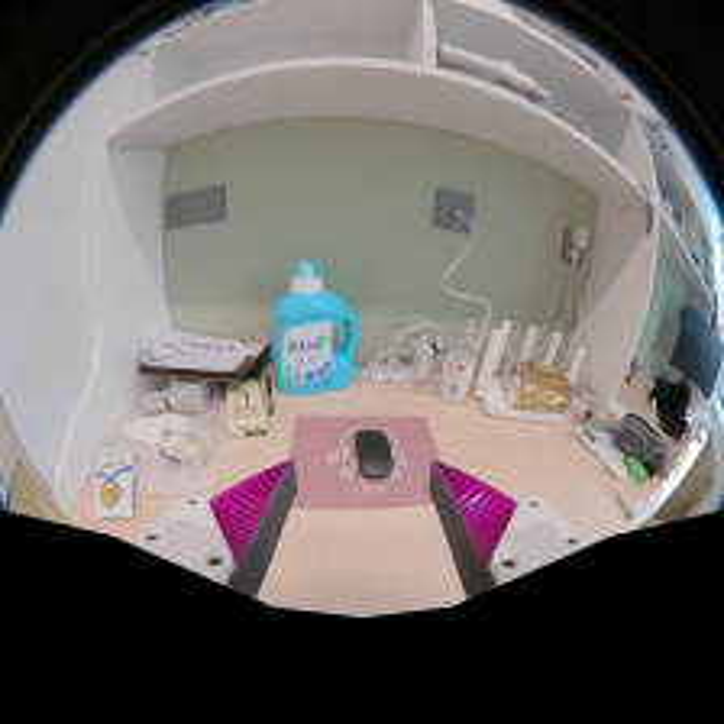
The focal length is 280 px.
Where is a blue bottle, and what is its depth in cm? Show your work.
Location: (305, 357)
Edges: (276, 326), (357, 326)
Size in the image = 357 - 276 = 81 px
True size ~ 16.8 cm
Depth = focal length * true size / size in the image = 280 * 16.8 / 81 = 58.1 cm
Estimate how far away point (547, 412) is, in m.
0.540
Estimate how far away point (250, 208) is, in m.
0.522
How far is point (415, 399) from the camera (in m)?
0.622
